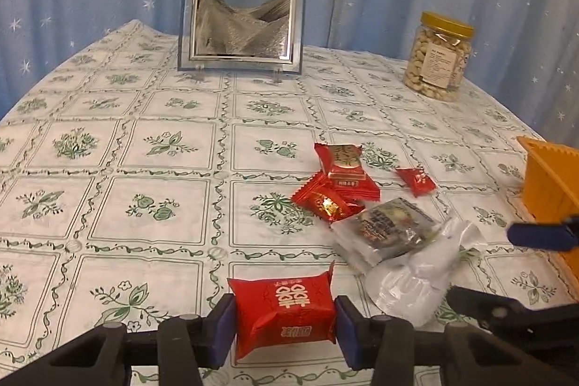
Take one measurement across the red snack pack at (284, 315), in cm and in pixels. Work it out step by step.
Physical span ~ 2.9 cm
Endpoints: (279, 278), (289, 344)
Span in the image = sqrt((289 - 279)**2 + (344 - 278)**2) = 67 px
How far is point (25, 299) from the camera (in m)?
0.169
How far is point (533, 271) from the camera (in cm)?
25.0
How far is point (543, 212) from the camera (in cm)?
29.1
